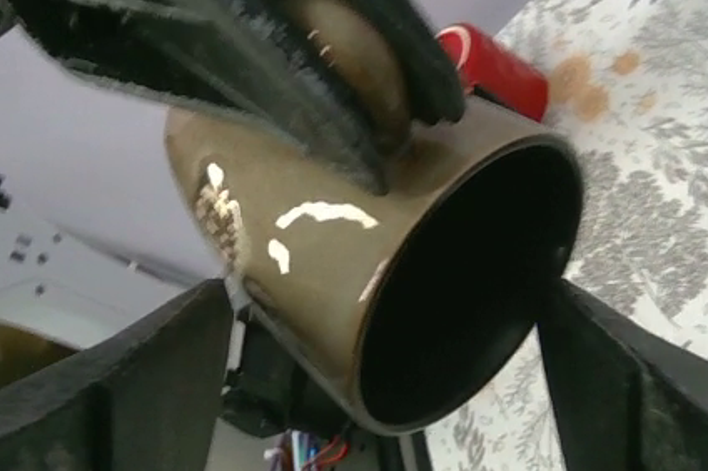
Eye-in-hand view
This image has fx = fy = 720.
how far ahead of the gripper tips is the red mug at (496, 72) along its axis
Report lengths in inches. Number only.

13.8

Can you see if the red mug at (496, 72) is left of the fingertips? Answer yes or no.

no

